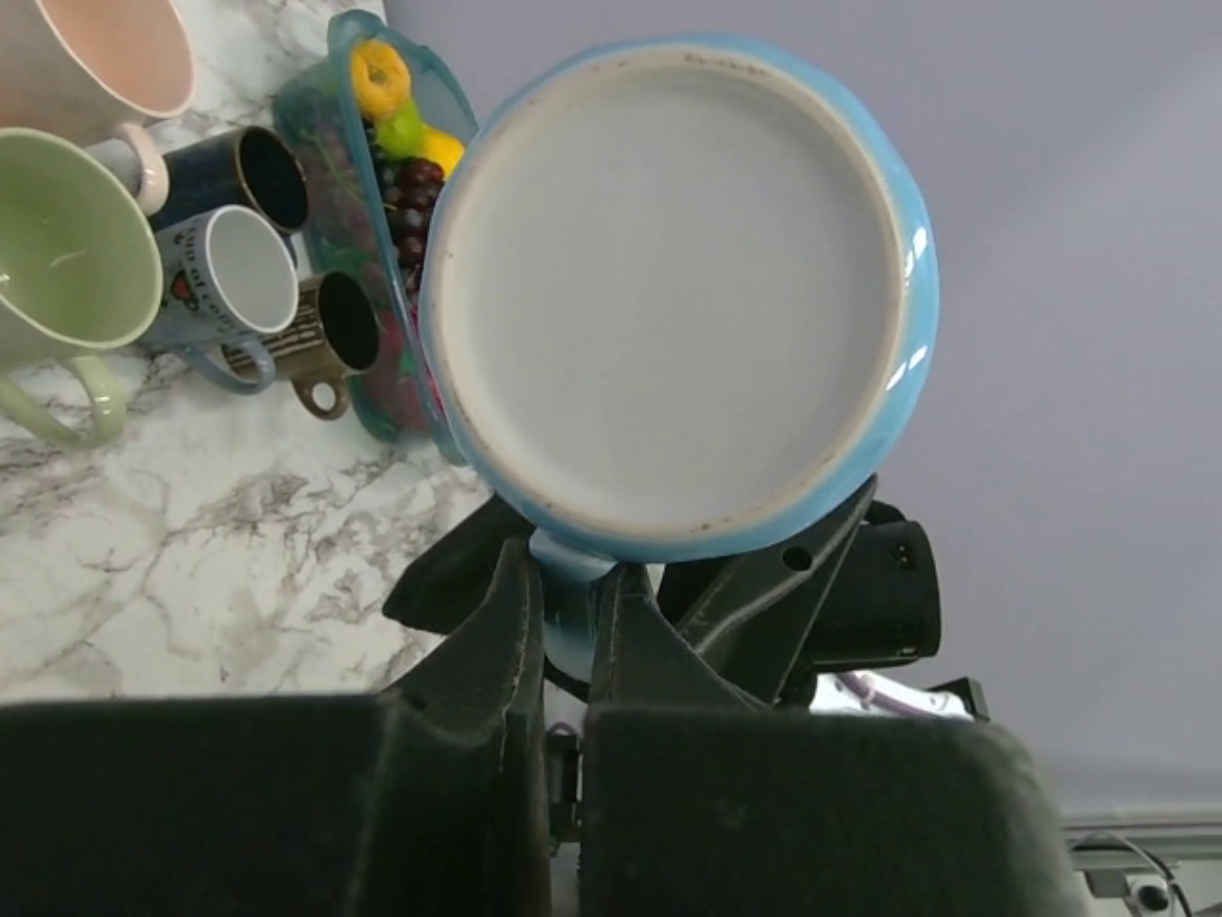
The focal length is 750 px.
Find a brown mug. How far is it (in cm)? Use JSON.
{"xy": [329, 354], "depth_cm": 46.3}
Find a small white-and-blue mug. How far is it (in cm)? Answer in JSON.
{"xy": [680, 291], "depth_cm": 11.2}
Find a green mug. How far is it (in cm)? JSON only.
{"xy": [79, 249], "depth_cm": 34.1}
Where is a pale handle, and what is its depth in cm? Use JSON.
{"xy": [155, 176], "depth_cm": 35.8}
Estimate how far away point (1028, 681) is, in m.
0.78
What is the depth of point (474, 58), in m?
0.82
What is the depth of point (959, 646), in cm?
79.4
